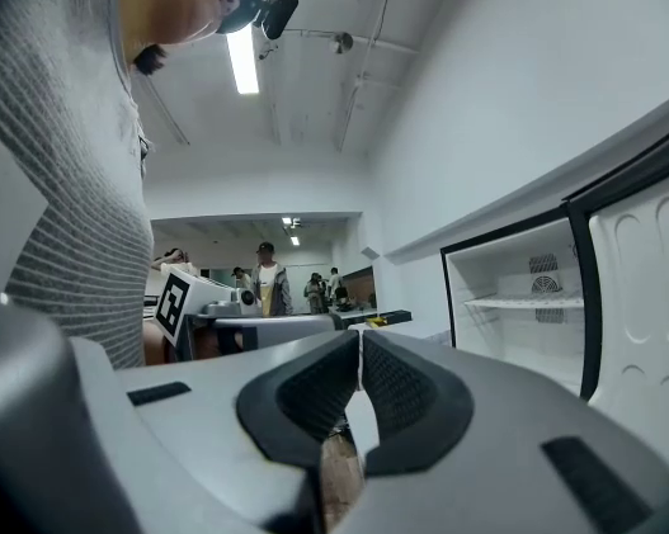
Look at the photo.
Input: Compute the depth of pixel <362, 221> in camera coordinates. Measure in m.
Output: Looks like 2.30 m.
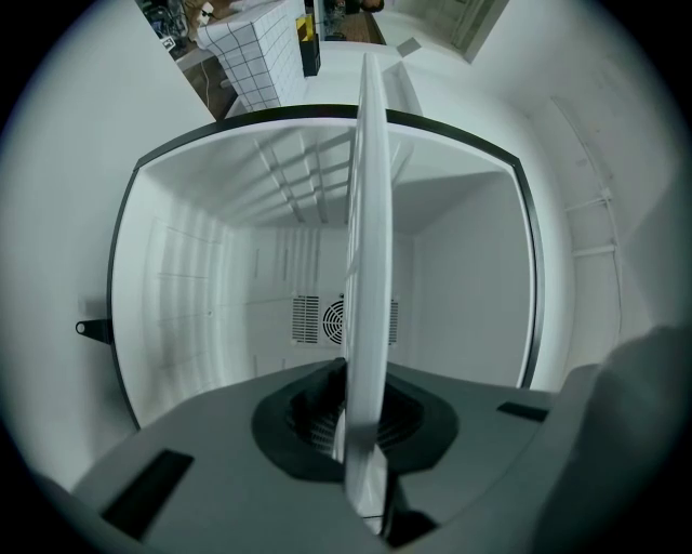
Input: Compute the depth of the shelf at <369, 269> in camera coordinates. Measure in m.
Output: Looks like 0.06 m.
